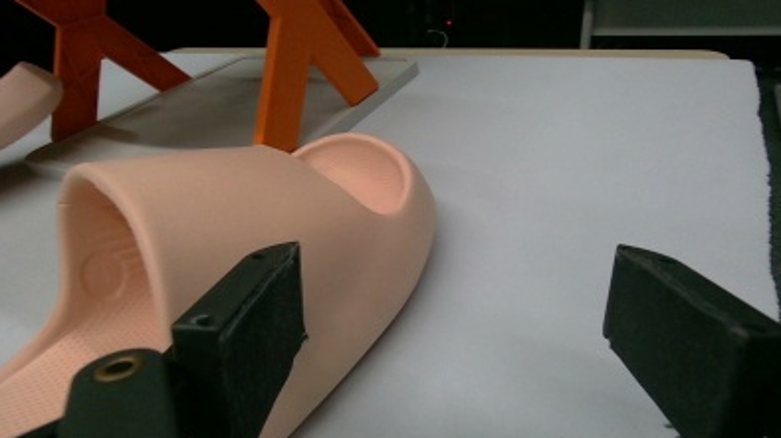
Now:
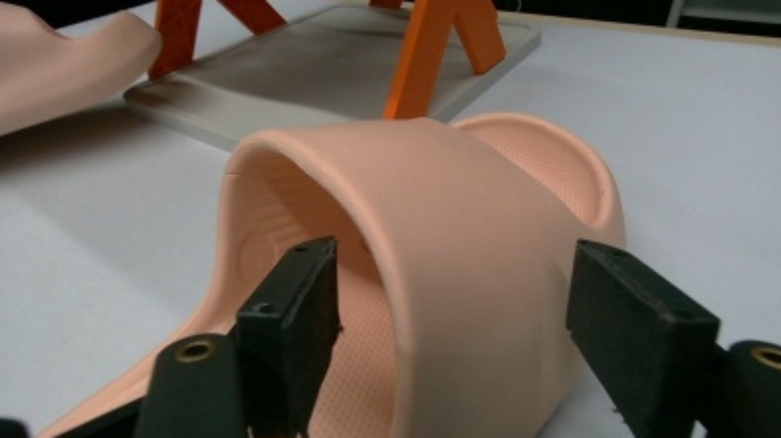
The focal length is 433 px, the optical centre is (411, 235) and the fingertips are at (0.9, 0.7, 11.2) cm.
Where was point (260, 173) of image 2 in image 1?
[91, 202]
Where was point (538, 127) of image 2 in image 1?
[367, 143]
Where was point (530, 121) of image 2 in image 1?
[361, 139]
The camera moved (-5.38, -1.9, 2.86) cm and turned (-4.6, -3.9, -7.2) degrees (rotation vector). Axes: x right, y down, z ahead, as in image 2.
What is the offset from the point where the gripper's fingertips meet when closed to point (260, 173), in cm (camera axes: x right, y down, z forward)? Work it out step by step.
Same point in image 1: (91, 202)
Lens distortion: small
Corrected for the turn = (91, 202) rotated by (4.6, 3.9, 7.2) degrees = (139, 132)
Disparity in x = 139 - 260 = -121 px
Pixels from centre = 139 - 411 = -272 px
Depth = (focal length * move right - pixels from centre * move ahead) / disparity = (433 * (-5.38) - (-272) * 2.86) / (-121) = (-2329.54 - (-777.92)) / (-121) = -1551.62 / (-121) = 12.8 cm
Right of the camera = (x - centre x) * depth / focal length = (260 - 411) * 12.8 / 433 = -4.5 cm
Down from the camera = (y - centre y) * depth / focal length = (173 - 235) * 12.8 / 433 = -1.8 cm
From the fingertips = (right, down, depth) - fingertips = (-4.5, -1.8, 12.8) - (0.9, 0.7, 11.2) = (-5.4, -2.5, 1.6) cm
Would closing now pinch that exact spot? no
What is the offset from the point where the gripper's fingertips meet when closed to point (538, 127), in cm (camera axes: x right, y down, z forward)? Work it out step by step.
Same point in image 1: (367, 143)
Lens distortion: small
Corrected for the turn = (367, 143) rotated by (4.6, 3.9, 7.2) degrees = (410, 103)
Disparity in x = 410 - 538 = -128 px
Pixels from centre = 410 - 411 = -1 px
Depth = (focal length * move right - pixels from centre * move ahead) / disparity = (433 * (-5.38) - (-1) * 2.86) / (-128) = (-2329.54 - (-2.86)) / (-128) = -2326.68 / (-128) = 18.2 cm
Right of the camera = (x - centre x) * depth / focal length = (538 - 411) * 18.2 / 433 = 5.3 cm
Down from the camera = (y - centre y) * depth / focal length = (127 - 235) * 18.2 / 433 = -4.5 cm
From the fingertips = (right, down, depth) - fingertips = (5.3, -4.5, 18.2) - (0.9, 0.7, 11.2) = (4.4, -5.2, 7.0) cm
Would closing now pinch that exact spot? no
